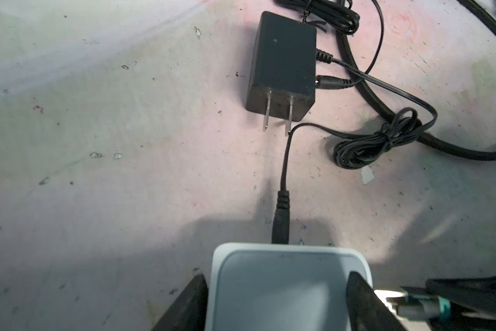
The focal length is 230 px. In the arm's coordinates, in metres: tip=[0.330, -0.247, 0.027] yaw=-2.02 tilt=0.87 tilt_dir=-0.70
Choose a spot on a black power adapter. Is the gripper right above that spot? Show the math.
Black power adapter: at (282, 74)
Where the gripper would land: (273, 284)
Gap right in the image: about 0.004 m
Gap up in the image: about 0.094 m
Image right, in the arm's axes = (cos(yaw), sin(yaw)) = (cos(-2.02), sin(-2.02)) = (-0.434, -0.901)
Image up, in the arm's axes = (-sin(yaw), cos(yaw)) = (0.901, -0.434)
Move = gap right * image right + gap up * image up = 0.004 * (-0.434, -0.901) + 0.094 * (0.901, -0.434) = (0.083, -0.044) m
Goal = tip + move = (0.330, -0.247) + (0.083, -0.044) = (0.413, -0.291) m
Length of the move = sqrt(0.083^2 + (-0.044)^2) = 0.094 m
Lined up (within 0.02 m)? 0.094 >= 0.02, so no
